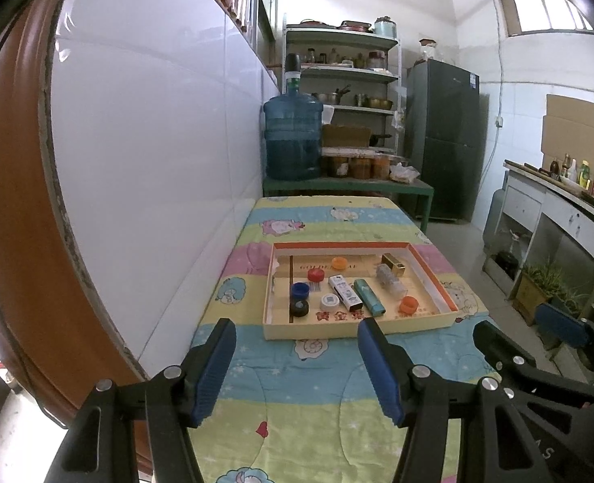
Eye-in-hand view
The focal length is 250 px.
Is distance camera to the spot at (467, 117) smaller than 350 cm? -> Yes.
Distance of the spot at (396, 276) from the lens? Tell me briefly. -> The distance between the lens and the spot at (396, 276) is 45.6 cm.
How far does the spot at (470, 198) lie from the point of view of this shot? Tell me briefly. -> Looking through the camera, the spot at (470, 198) is about 200.1 cm away.
